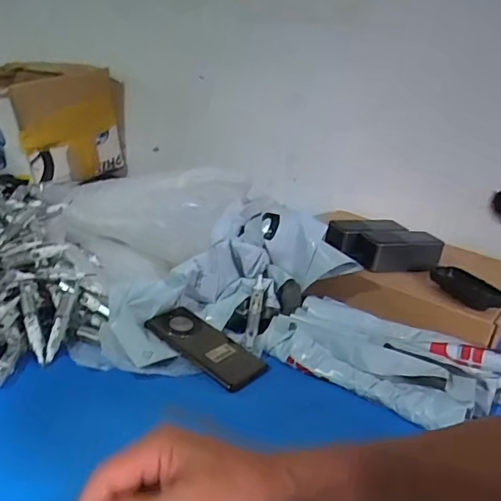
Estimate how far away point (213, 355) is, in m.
0.655
